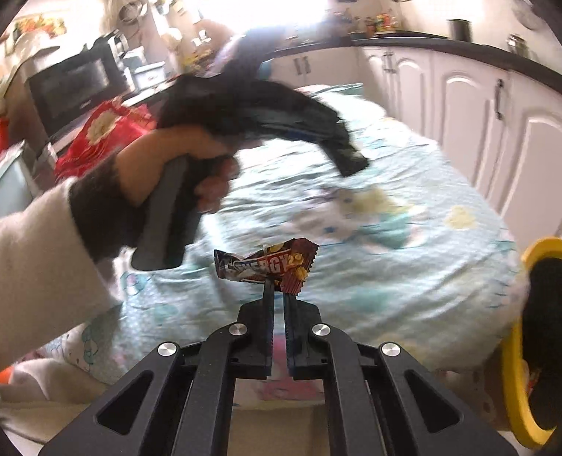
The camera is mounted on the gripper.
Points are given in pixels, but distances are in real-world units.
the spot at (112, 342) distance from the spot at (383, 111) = 50.7 centimeters
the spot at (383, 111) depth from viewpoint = 34.1 centimeters
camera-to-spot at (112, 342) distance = 15.0 centimeters
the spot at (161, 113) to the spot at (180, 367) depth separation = 4.9 centimeters
